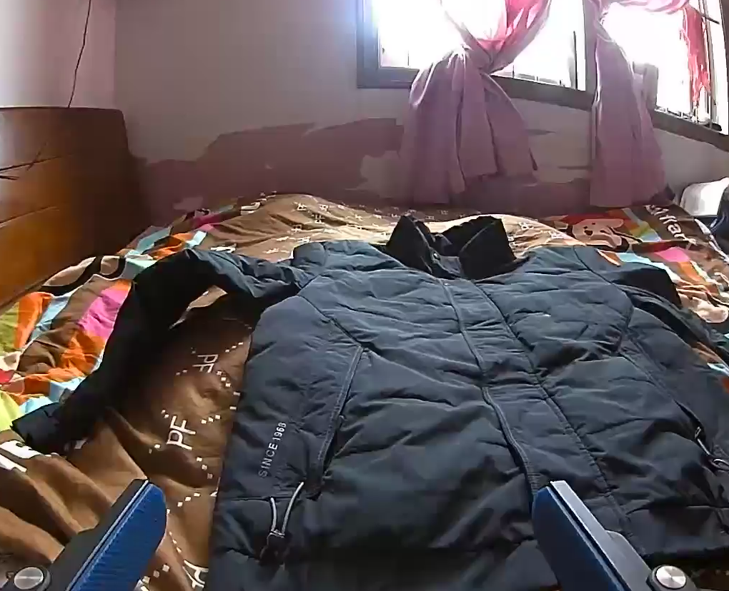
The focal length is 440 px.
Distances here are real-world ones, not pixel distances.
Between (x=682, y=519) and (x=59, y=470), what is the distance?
48.8 cm

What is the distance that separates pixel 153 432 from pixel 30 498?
5.88 inches

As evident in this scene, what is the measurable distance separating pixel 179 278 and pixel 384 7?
1389 millimetres

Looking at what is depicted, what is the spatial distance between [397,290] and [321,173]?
3.399 ft

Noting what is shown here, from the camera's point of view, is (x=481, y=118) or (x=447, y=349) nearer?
(x=447, y=349)

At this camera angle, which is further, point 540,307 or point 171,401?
point 540,307

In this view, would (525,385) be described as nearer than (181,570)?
No

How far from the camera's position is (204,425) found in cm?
38.1

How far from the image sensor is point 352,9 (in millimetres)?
1366

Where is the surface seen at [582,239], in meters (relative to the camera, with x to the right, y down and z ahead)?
(0.705, -0.201, 1.315)

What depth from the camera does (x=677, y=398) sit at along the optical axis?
37.7cm

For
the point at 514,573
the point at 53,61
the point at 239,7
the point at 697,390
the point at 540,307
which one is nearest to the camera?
the point at 514,573

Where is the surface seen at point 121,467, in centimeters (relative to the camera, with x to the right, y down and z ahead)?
(-21.6, 14.6, 32.7)

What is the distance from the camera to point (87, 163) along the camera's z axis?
3.809ft

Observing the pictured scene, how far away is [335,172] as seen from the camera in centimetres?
155.6

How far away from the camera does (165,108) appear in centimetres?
144.8

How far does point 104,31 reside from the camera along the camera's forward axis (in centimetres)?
127.1

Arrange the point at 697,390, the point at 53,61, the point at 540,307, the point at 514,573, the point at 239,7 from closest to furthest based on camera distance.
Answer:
1. the point at 514,573
2. the point at 697,390
3. the point at 540,307
4. the point at 53,61
5. the point at 239,7

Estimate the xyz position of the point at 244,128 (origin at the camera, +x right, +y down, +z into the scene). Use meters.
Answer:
(-0.427, -0.622, 1.496)

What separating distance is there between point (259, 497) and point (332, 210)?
105.6 cm

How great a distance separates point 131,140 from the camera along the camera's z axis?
1.470 meters

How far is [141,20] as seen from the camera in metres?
1.324

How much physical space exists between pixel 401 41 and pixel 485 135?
1.526 feet
